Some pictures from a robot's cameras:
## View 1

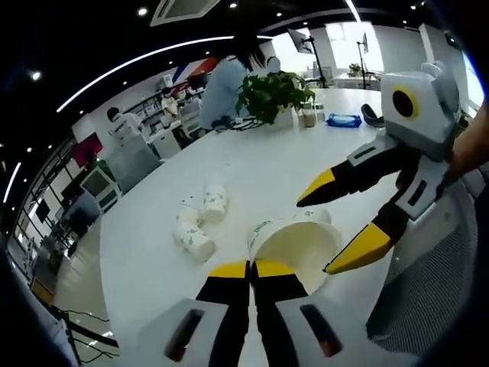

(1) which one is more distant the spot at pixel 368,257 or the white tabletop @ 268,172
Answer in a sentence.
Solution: Between the spot at pixel 368,257 and the white tabletop @ 268,172, the one lying at greater depth is the white tabletop @ 268,172.
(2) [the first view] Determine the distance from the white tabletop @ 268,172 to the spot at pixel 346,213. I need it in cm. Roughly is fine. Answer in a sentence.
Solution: As the crow flies, the white tabletop @ 268,172 to the spot at pixel 346,213 is 29 cm.
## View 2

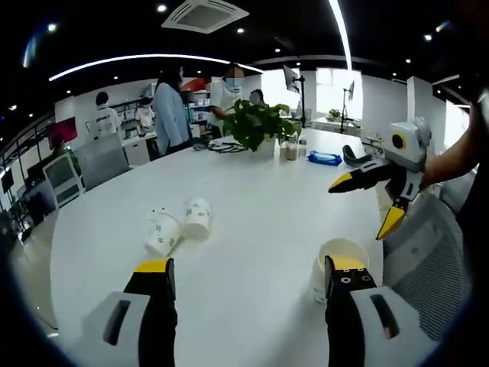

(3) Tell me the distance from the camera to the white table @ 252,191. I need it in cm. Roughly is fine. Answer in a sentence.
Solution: The white table @ 252,191 appears at a camera distance of 53 cm.
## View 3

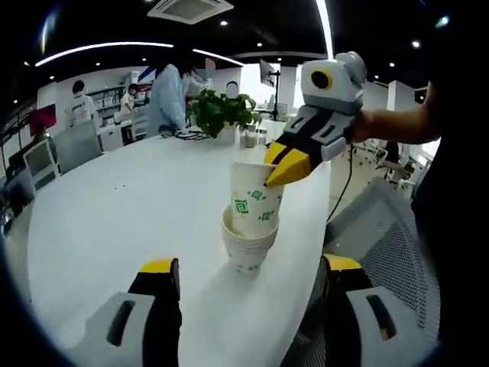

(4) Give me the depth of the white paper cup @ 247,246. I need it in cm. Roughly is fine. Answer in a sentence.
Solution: The camera is separated from the white paper cup @ 247,246 by 18 cm.
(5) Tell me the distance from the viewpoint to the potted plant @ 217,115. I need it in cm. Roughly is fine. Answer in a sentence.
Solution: The distance between the lens and the potted plant @ 217,115 is 72 cm.
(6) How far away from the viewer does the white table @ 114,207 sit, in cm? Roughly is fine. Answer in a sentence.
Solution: The distance between the lens and the white table @ 114,207 is 34 cm.
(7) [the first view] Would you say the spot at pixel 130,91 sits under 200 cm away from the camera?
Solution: no
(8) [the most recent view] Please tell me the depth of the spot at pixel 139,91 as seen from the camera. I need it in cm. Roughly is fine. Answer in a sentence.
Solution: The spot at pixel 139,91 has a depth from the camera of 369 cm.
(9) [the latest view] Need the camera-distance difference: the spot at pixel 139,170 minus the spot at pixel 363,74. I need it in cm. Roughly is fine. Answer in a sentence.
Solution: The spot at pixel 139,170 sits deeper in the scene than the spot at pixel 363,74, by 42 cm.
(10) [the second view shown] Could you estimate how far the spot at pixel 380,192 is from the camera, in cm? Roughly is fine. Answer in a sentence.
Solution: Along the camera's viewing axis, the spot at pixel 380,192 is 184 cm out.
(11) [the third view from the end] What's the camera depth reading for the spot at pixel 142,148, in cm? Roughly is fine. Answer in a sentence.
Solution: As far as I can tell, the spot at pixel 142,148 is 124 cm from the camera.
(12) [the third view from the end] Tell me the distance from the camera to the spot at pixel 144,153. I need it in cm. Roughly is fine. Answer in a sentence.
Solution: The spot at pixel 144,153 appears at a camera distance of 126 cm.
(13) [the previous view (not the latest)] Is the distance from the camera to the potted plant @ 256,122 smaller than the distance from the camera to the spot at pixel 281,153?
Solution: yes
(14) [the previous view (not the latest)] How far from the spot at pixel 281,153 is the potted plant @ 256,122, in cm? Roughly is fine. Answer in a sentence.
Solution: The actual distance between the potted plant @ 256,122 and the spot at pixel 281,153 is close to 25 cm.
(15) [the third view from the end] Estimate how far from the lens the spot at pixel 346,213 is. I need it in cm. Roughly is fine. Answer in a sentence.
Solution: The distance between the lens and the spot at pixel 346,213 is 31 cm.
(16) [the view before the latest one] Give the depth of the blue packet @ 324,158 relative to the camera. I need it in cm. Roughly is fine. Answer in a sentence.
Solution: In camera coordinates, the blue packet @ 324,158 has a depth of 73 cm.
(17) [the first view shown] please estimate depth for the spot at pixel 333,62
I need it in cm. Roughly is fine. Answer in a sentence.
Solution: The spot at pixel 333,62 lies at roughly 362 cm from the camera.
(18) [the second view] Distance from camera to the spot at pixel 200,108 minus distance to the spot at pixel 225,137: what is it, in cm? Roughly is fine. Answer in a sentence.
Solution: Subtracting the depth of the spot at pixel 225,137 from that of the spot at pixel 200,108 gives 382 cm.
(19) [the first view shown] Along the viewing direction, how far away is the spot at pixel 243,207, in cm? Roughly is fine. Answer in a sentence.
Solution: Along the camera's viewing axis, the spot at pixel 243,207 is 44 cm out.
